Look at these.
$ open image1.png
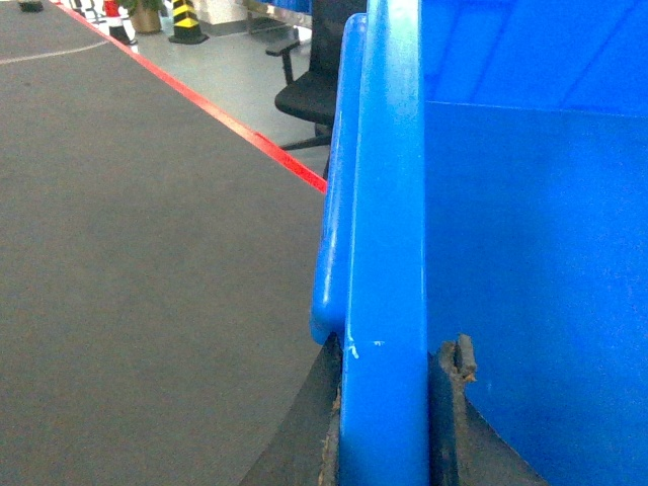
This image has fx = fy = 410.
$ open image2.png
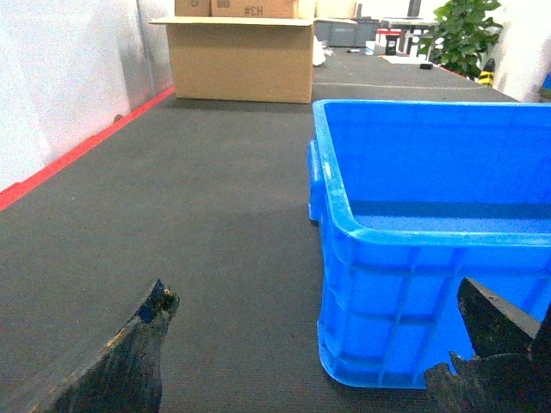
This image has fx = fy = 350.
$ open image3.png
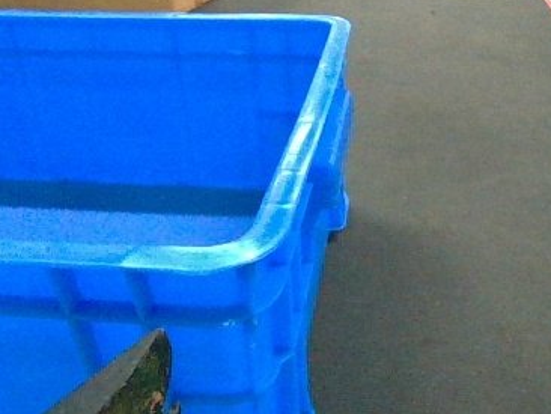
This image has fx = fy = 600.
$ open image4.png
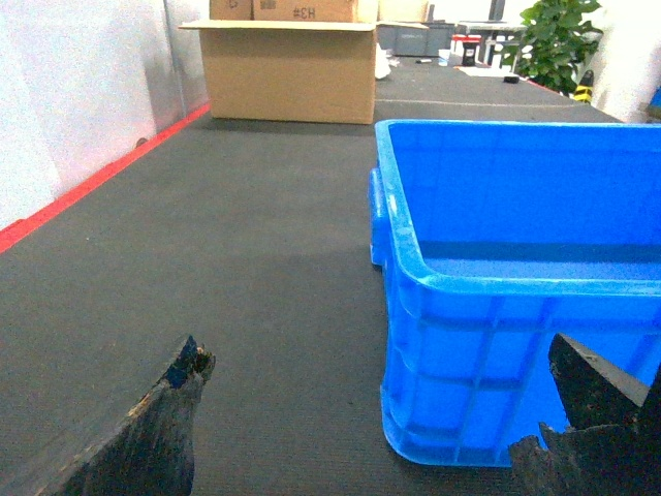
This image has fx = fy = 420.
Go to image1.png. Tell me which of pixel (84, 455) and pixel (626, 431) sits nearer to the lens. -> Pixel (626, 431)
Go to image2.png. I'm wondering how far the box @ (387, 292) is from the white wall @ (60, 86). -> 0.853 meters
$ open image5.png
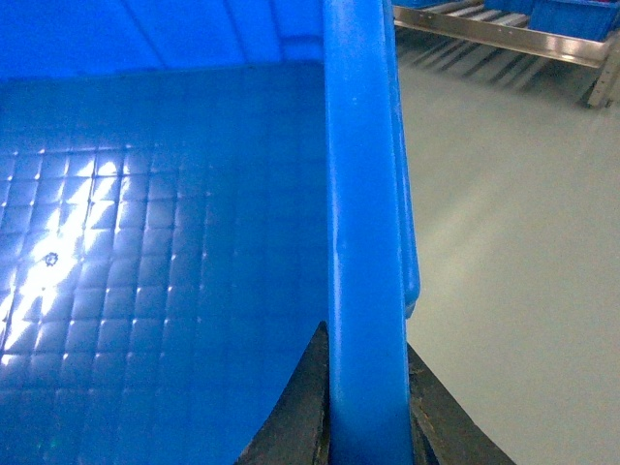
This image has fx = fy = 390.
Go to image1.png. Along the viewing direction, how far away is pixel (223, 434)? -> 0.355 meters
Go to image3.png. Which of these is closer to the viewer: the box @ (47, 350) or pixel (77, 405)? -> Pixel (77, 405)
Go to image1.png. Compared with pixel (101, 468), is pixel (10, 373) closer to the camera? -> Nope
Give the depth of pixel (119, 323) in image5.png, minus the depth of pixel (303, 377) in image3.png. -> -0.066 meters
